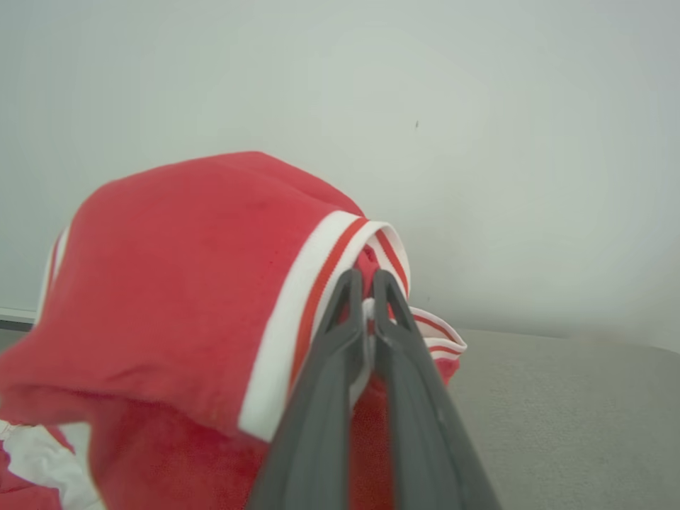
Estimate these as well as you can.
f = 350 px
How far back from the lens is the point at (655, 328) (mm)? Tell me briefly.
Looking through the camera, the point at (655, 328) is about 657 mm away.
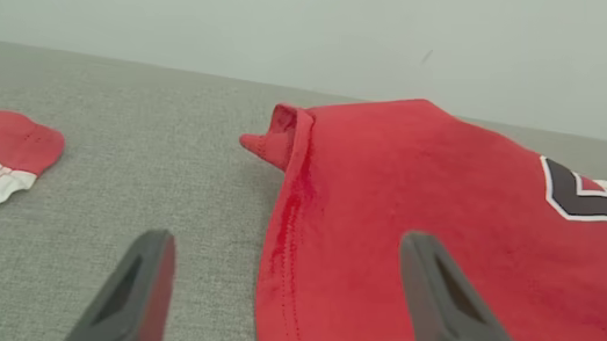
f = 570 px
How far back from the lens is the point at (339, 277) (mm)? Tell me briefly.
Looking through the camera, the point at (339, 277) is about 248 mm away.
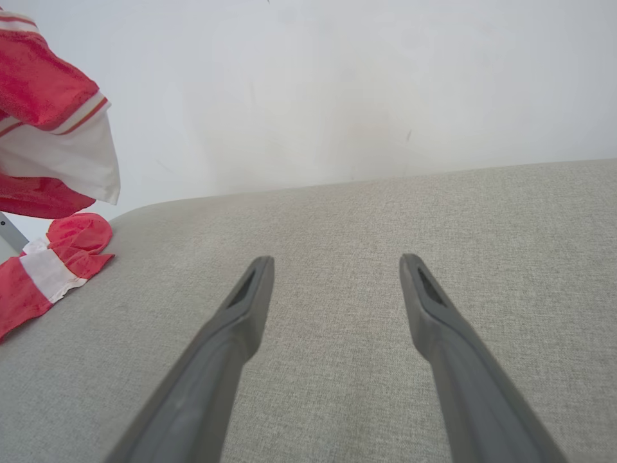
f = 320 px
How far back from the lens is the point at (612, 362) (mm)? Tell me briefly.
Looking through the camera, the point at (612, 362) is about 132 mm away.
